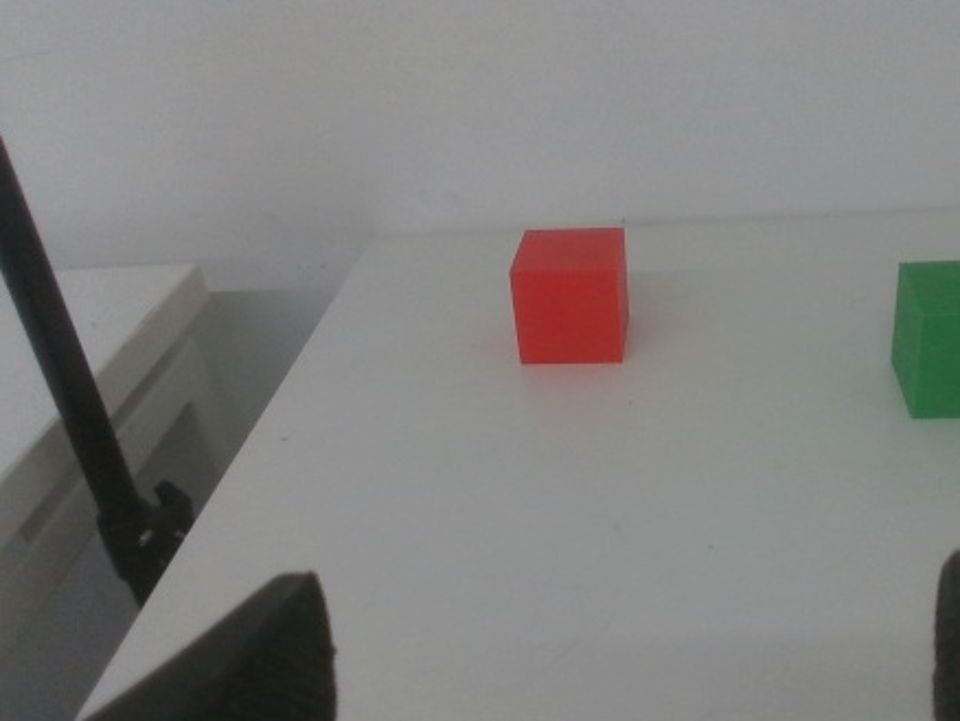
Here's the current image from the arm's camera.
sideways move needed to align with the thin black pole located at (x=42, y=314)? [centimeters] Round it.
Left: 25 cm.
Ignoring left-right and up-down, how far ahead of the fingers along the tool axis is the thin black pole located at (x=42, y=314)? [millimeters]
319 mm.
